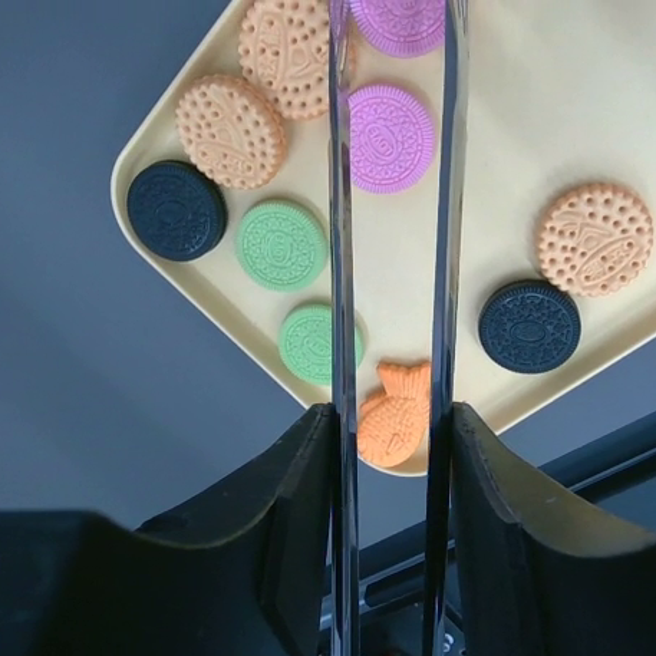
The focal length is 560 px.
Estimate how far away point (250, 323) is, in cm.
29.3
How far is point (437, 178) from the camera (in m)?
0.243
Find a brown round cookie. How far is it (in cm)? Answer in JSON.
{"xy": [596, 236], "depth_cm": 23.3}
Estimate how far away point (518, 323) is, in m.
0.256
